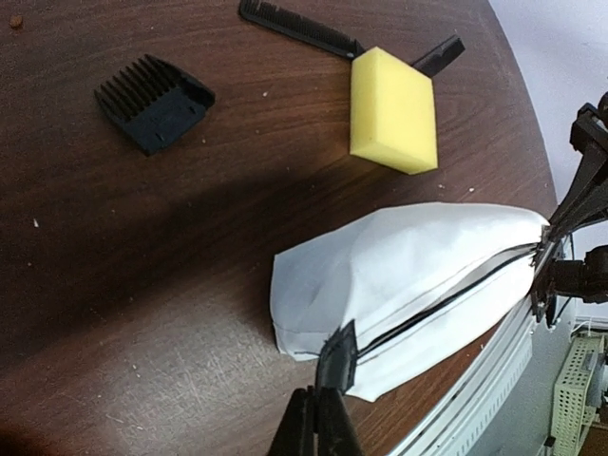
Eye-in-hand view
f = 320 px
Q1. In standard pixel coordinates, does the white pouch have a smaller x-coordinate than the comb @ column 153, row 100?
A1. no

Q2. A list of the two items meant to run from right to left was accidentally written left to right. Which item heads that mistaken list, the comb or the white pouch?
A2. the comb

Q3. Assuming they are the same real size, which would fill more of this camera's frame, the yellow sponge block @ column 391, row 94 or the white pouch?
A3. the white pouch

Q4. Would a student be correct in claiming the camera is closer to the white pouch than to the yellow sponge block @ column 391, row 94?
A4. yes

